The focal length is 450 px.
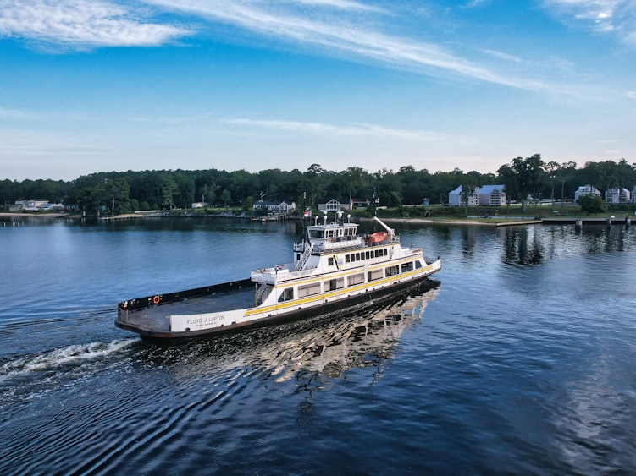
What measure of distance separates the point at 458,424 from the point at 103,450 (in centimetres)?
1620

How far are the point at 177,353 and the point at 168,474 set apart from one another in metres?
13.1

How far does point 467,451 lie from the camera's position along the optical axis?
19431mm

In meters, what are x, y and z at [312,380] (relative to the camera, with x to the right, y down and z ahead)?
(-0.29, 8.57, 26.82)

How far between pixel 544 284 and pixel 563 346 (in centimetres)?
2303

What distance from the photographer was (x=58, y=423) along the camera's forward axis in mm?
21501

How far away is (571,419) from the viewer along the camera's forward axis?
21.6m

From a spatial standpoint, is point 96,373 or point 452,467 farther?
point 96,373

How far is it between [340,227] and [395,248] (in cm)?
829

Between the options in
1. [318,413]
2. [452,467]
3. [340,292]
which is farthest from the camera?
[340,292]

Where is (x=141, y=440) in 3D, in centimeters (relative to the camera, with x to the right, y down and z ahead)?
(-800, 917, 2049)

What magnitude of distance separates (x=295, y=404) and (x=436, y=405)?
7451 millimetres

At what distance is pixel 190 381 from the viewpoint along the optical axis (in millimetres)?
26398

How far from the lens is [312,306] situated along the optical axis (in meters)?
39.1

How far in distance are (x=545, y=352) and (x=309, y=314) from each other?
18.5m

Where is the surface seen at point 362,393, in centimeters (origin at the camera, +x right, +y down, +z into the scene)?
(253, 879, 2521)

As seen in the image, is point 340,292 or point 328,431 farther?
point 340,292

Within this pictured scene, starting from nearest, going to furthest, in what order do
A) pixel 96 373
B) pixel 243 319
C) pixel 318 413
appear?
pixel 318 413, pixel 96 373, pixel 243 319

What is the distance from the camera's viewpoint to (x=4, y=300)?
45.9 metres

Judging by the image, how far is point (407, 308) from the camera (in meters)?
43.9

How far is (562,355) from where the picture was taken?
98.0 feet

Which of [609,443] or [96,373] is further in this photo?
[96,373]

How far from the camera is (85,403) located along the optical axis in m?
23.3
